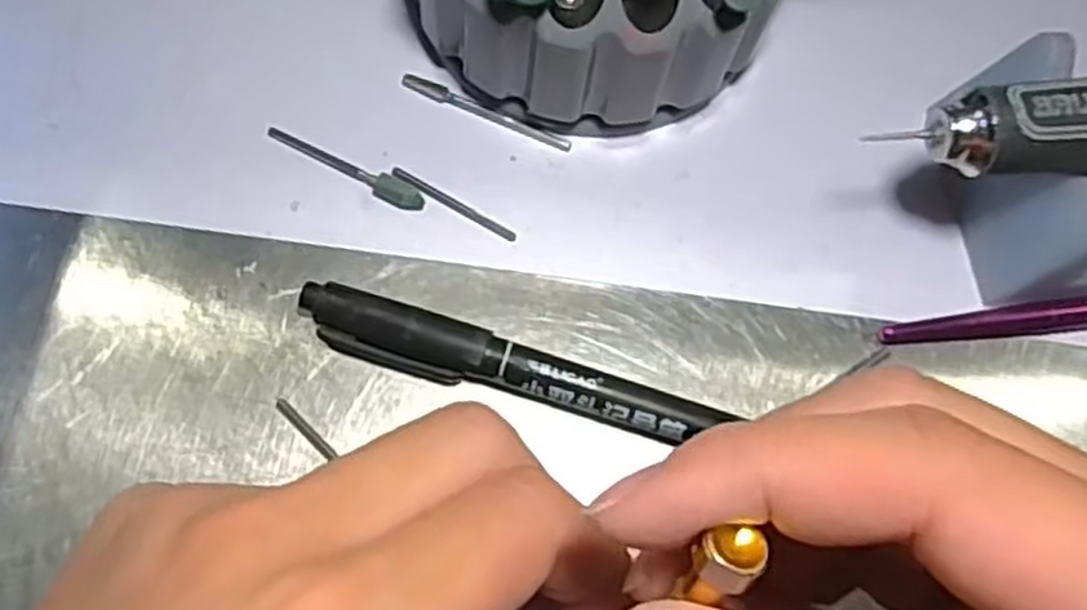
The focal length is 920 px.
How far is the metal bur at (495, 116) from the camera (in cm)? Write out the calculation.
Endpoints: (401, 77), (570, 146)
Real span ~ 5.0 cm
Span in pixels = sqrt((570 - 401)**2 + (146 - 77)**2) = 183 px
Depth = focal length * real span / span in pixels = 920 * 5.0 / 183 = 25.1 cm
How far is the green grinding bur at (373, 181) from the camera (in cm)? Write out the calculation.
Endpoints: (272, 127), (423, 209)
Real span ~ 4.5 cm
Span in pixels = sqrt((423 - 272)**2 + (209 - 127)**2) = 172 px
Depth = focal length * real span / span in pixels = 920 * 4.5 / 172 = 24.1 cm
